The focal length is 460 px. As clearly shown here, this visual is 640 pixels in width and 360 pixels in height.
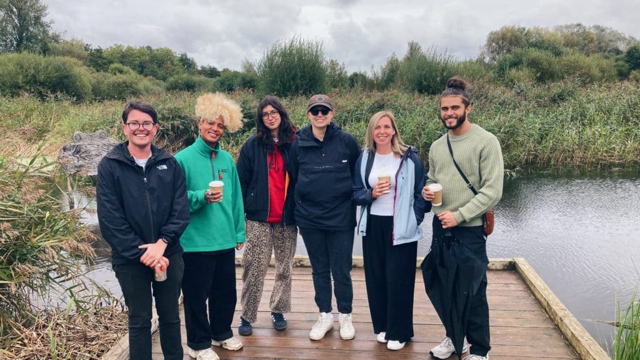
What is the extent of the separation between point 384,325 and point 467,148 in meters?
1.32

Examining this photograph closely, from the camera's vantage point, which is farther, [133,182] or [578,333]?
[578,333]

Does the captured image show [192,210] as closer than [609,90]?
Yes

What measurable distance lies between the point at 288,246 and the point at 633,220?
617cm

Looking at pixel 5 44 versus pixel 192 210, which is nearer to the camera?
pixel 192 210

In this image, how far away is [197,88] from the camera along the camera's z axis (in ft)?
79.2

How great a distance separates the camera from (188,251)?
2777 millimetres

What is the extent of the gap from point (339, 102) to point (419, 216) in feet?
37.6

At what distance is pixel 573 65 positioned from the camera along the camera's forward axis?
757 inches

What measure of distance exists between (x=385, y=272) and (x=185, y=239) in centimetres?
129

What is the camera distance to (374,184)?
2.92 metres

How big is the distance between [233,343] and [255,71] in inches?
724

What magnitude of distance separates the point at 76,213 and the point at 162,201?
6.29 ft

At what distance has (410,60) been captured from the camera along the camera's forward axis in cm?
1911

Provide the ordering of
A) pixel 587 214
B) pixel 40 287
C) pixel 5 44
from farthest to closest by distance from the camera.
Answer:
pixel 5 44 → pixel 587 214 → pixel 40 287

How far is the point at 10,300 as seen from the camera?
3434mm

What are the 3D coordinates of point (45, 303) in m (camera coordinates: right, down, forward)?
(-2.40, 1.08, 4.00)

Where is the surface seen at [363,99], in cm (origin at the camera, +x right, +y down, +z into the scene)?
(133, -246, 1402)

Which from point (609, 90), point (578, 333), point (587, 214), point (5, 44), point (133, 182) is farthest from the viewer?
point (5, 44)

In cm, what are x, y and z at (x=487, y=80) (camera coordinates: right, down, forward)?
(657, -390, 1791)

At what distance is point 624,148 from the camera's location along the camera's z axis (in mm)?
10359

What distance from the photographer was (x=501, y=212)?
7734 mm

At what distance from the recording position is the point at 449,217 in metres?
2.61
